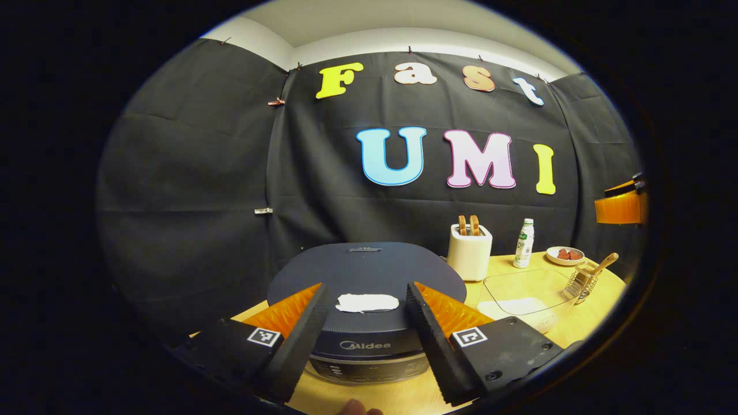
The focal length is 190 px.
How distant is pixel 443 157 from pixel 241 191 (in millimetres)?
953

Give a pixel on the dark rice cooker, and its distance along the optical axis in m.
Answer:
(369,271), 0.220 m

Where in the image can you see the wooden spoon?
[606, 263]

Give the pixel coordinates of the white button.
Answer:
(367, 302)

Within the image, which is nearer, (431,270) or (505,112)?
(431,270)

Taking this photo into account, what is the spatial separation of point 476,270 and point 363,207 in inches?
22.05

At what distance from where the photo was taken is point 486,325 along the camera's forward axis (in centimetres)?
6.4

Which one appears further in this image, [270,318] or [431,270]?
[431,270]

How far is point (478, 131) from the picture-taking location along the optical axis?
70.0cm

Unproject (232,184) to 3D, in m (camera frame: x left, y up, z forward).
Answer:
(0.624, 0.136, 0.658)

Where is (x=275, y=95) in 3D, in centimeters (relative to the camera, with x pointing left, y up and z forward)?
(59.7, 82.4, 82.2)

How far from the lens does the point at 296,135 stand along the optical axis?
2.820 ft

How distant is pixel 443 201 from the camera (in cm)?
77.5

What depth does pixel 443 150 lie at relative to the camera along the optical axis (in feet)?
2.475

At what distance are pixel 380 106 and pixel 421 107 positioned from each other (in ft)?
0.663

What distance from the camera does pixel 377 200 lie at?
0.830m

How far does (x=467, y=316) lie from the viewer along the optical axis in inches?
3.37

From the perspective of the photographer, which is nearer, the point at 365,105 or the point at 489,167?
the point at 489,167

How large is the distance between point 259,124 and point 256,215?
0.560 meters

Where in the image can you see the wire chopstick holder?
(581, 280)

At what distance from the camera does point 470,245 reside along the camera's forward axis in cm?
46.5
